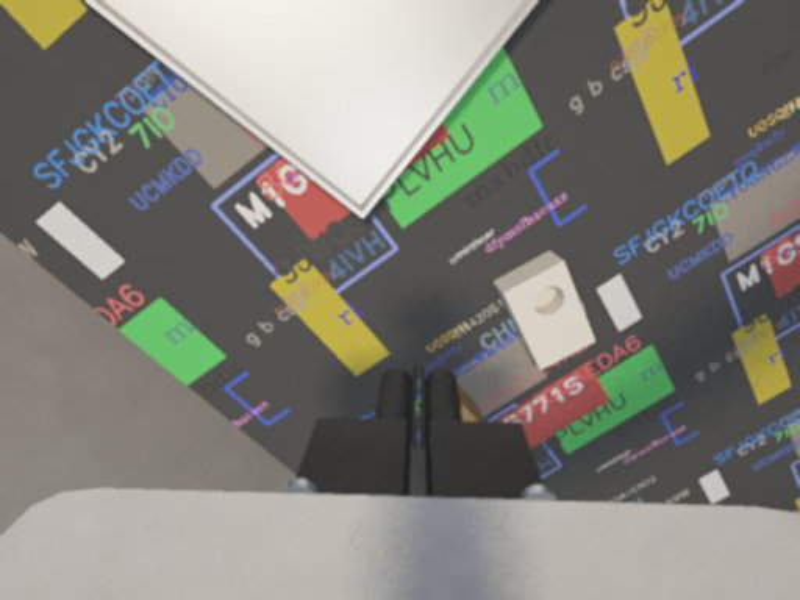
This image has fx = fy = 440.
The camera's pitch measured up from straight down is 26 degrees.
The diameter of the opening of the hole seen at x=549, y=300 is 0.020 m.
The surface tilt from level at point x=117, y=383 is 90 degrees.
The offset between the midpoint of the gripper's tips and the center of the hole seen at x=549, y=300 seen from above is 0.116 m.
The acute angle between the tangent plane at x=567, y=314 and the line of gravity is 89 degrees.
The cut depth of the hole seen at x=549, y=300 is 0.012 m.
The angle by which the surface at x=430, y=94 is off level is 0 degrees.
